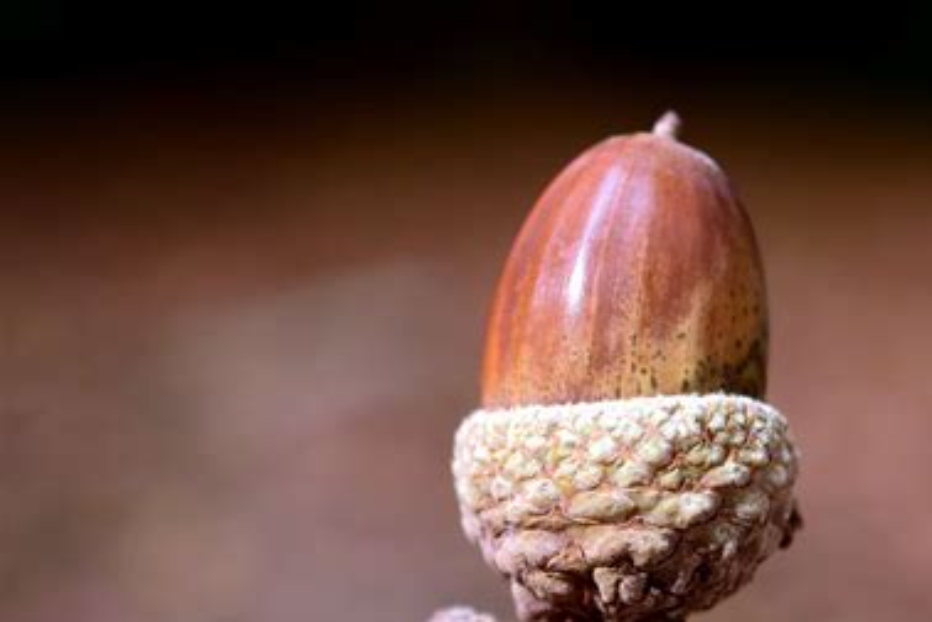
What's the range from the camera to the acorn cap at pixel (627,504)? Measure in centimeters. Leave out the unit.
8.4
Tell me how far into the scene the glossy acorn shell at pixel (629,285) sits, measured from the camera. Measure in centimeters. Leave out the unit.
8.8
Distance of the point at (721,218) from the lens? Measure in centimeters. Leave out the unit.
9.2
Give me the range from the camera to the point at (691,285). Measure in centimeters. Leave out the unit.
8.9
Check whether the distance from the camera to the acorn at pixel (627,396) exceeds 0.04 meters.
Yes.
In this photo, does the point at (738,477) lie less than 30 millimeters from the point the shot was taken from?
No.
